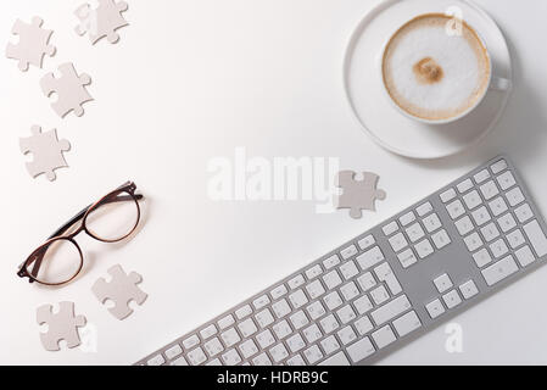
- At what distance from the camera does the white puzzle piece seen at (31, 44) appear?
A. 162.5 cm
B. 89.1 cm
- B.
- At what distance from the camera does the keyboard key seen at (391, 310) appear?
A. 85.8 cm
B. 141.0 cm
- A.
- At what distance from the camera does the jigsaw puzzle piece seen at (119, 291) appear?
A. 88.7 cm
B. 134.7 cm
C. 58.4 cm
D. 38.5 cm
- A.
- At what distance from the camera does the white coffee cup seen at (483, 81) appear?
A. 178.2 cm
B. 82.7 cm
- B.
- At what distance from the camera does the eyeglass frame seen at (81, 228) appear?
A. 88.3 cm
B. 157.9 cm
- A.
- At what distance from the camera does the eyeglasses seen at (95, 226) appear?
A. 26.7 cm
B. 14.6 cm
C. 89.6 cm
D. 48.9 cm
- C.
